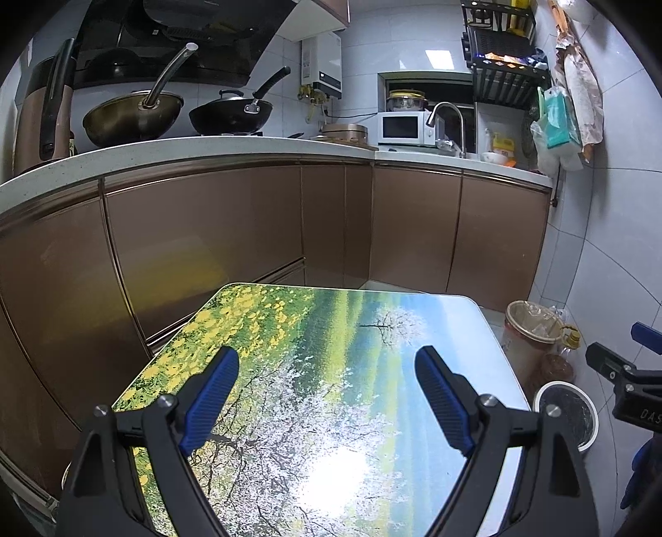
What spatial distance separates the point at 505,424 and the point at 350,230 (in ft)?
3.60

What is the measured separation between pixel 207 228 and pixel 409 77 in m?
1.88

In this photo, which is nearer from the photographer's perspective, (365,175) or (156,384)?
(156,384)

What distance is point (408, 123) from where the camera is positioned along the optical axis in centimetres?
144.3

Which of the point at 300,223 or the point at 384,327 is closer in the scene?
the point at 384,327

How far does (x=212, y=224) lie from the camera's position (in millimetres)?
520

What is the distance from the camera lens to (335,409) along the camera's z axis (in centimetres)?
28.4

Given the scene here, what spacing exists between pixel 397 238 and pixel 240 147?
0.96 metres

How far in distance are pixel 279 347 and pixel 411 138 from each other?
64.59 inches

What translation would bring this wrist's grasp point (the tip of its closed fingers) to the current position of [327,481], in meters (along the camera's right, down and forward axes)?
(0.000, 0.169, 0.064)

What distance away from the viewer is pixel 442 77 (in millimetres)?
1271

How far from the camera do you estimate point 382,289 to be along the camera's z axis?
143.9cm

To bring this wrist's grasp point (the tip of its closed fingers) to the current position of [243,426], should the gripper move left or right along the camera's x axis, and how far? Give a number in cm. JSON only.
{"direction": "left", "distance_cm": 10.0}

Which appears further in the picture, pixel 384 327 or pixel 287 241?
pixel 287 241

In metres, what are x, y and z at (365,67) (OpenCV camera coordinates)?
(0.281, -1.591, 1.410)

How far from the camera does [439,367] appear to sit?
0.09m

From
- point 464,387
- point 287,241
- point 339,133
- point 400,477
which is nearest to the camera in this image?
point 464,387

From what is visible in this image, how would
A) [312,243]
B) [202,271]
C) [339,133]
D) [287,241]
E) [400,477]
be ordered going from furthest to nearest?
[339,133] > [312,243] > [287,241] > [202,271] > [400,477]

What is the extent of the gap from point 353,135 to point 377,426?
5.461 feet

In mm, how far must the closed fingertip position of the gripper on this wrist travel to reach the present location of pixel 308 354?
263

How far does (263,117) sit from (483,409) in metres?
1.00

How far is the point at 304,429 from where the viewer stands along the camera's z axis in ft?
0.84

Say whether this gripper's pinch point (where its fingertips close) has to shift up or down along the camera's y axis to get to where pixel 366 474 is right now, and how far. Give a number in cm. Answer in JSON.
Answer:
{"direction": "down", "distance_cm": 16.6}

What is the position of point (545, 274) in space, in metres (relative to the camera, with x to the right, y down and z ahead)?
(0.952, -0.015, 0.809)

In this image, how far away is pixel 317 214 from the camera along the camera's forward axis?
877 millimetres

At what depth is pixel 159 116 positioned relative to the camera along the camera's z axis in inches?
18.26

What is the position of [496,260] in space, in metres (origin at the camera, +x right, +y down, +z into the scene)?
(0.816, -0.089, 1.033)
